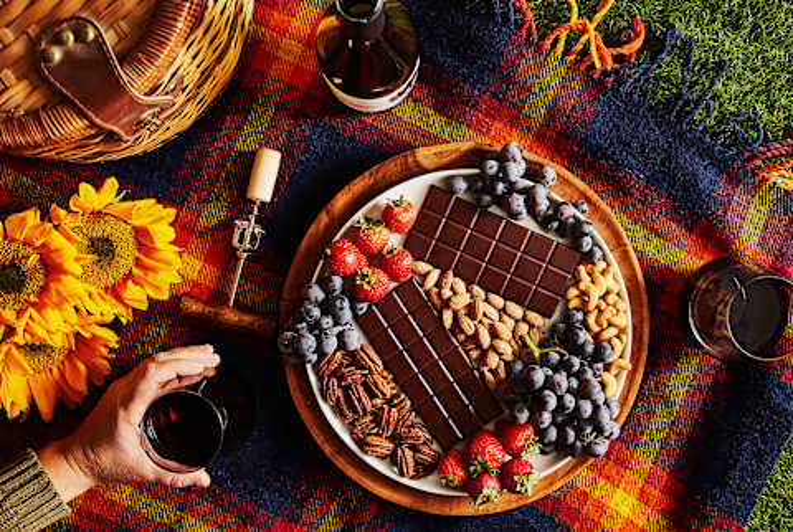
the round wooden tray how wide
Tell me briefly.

Maybe 350 millimeters.

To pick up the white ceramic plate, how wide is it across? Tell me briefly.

It's about 301 millimeters across.

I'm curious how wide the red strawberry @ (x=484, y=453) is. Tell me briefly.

35 millimeters

